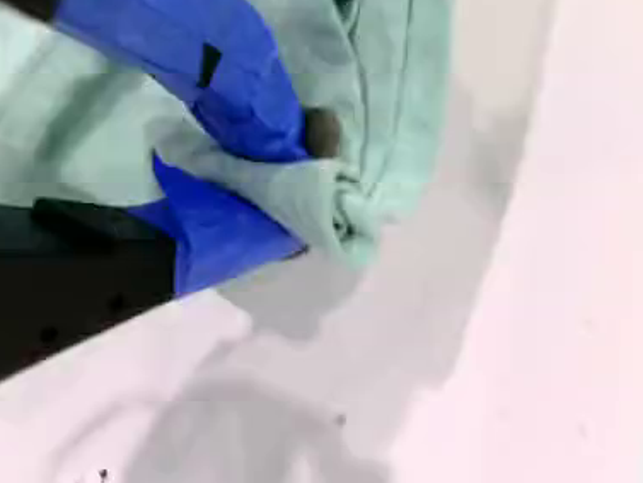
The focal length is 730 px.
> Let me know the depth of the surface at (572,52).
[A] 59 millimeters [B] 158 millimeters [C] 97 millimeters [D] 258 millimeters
B
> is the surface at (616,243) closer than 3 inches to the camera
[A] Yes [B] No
B
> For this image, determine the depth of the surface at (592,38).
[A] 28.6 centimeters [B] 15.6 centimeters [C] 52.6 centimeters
B
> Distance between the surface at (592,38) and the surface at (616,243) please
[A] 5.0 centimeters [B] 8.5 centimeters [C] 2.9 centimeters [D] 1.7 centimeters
A
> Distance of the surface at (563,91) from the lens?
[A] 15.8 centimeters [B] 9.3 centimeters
A
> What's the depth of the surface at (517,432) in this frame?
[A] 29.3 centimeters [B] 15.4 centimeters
B
